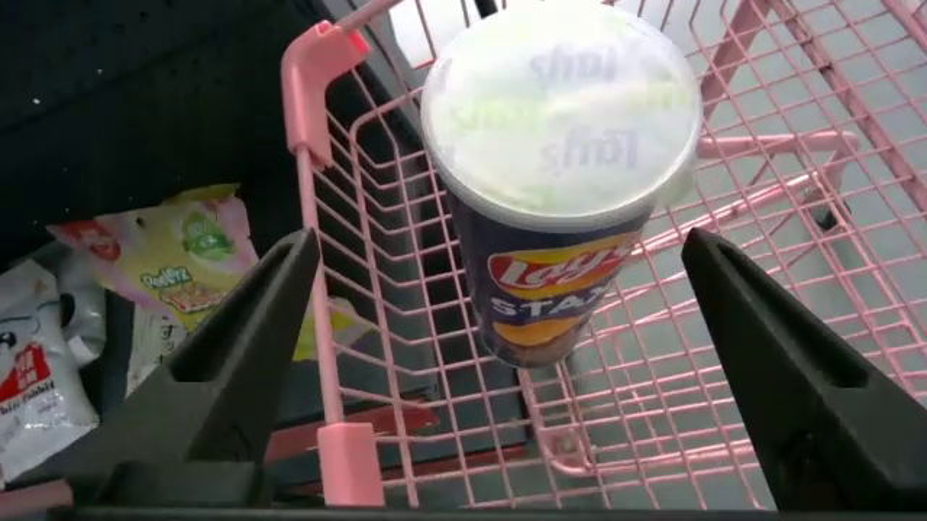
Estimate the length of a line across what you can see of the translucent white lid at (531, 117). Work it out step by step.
Physical size ≈ 6.6 cm
Endpoints: (422, 117), (700, 117)
Size in the image = 700 − 422 = 278 px
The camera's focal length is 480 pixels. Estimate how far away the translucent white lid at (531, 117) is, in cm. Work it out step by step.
Depth = focal length × physical size ÷ size in the image = 480 × 6.6 ÷ 278 = 11.4 cm
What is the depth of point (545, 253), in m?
0.127
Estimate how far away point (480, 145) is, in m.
0.114
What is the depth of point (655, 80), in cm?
11.6
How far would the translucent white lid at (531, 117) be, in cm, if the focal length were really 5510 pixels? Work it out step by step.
Depth = focal length × physical size ÷ size in the image = 5510 × 6.6 ÷ 278 = 130.8 cm
